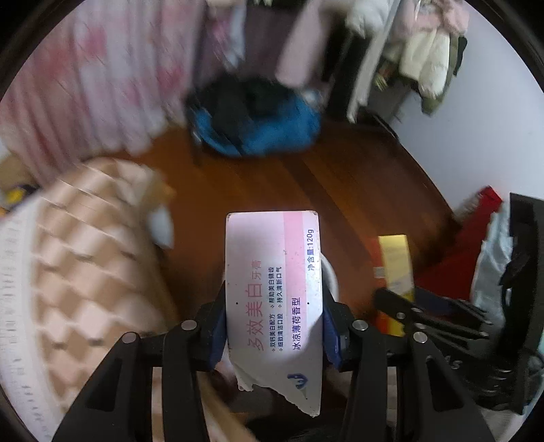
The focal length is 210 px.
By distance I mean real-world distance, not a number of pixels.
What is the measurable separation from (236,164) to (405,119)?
137.5cm

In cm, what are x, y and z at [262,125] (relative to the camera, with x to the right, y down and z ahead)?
(-4.4, -44.2, 79.5)

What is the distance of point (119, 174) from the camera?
304 millimetres

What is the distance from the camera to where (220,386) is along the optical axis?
487 millimetres

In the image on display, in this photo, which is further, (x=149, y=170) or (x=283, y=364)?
(x=149, y=170)

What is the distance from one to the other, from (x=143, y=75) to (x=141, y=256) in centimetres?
84.5

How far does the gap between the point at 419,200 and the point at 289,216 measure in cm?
148.4

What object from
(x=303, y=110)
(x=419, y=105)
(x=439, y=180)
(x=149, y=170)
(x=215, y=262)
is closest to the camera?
(x=149, y=170)

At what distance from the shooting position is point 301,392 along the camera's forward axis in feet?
0.26

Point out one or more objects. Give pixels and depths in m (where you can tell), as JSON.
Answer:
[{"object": "checkered cloth", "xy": [84, 265]}, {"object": "yellow box", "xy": [396, 262], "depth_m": 0.163}]

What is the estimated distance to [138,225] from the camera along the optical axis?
0.33m

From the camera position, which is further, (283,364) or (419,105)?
(419,105)

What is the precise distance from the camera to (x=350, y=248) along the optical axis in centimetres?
85.0

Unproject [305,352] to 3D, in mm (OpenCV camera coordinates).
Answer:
(15, 56, 84)

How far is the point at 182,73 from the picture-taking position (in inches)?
26.89

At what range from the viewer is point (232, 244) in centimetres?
9.7

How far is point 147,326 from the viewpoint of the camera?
8.05 inches

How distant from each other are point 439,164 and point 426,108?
0.59m
